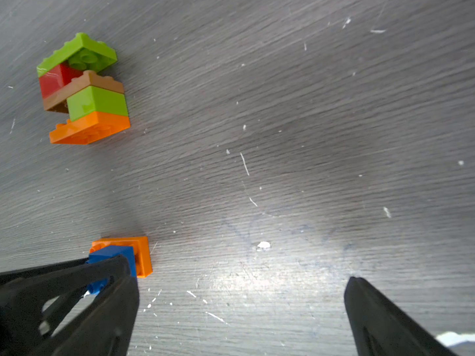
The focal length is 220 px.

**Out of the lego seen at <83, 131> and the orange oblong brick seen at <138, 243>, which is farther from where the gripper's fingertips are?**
the lego

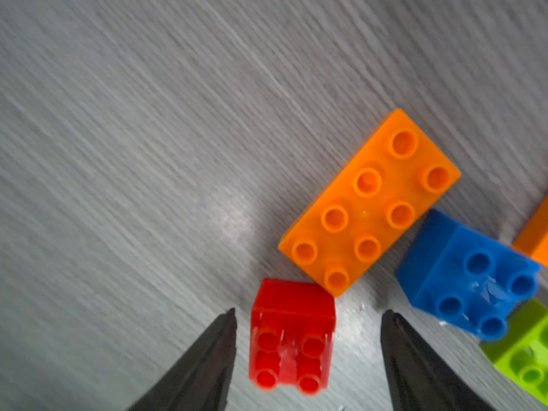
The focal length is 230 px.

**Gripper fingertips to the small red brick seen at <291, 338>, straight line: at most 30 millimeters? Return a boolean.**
true

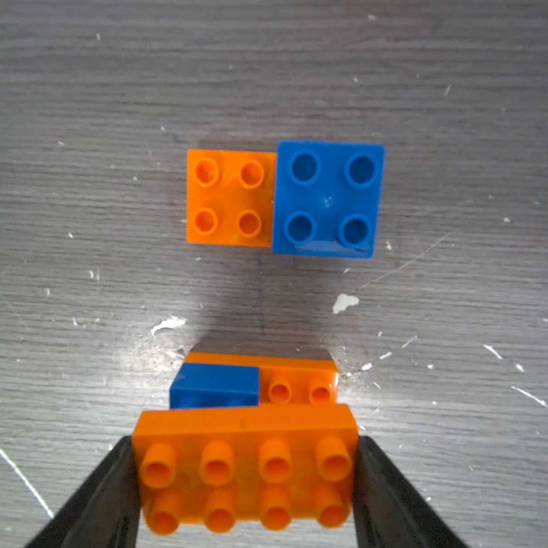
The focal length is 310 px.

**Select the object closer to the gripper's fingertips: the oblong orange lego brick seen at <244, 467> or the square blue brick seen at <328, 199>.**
the oblong orange lego brick

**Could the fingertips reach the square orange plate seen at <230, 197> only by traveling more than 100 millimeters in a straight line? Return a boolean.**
false

